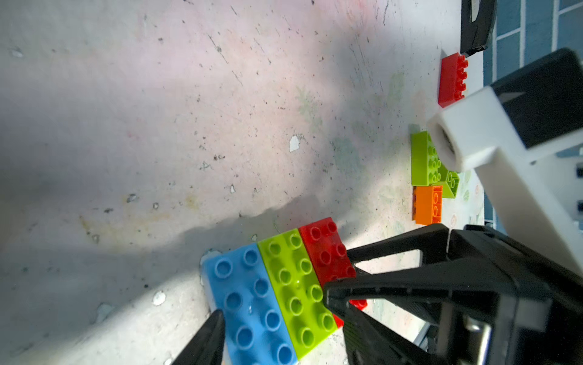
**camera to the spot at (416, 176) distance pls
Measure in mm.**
approx. 262 mm

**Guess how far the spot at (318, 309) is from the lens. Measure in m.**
approx. 0.13 m

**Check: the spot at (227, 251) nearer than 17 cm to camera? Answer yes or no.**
yes

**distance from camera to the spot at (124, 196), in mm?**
approx. 101 mm

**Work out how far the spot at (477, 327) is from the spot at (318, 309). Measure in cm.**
approx. 8 cm

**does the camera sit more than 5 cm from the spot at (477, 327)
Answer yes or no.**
yes

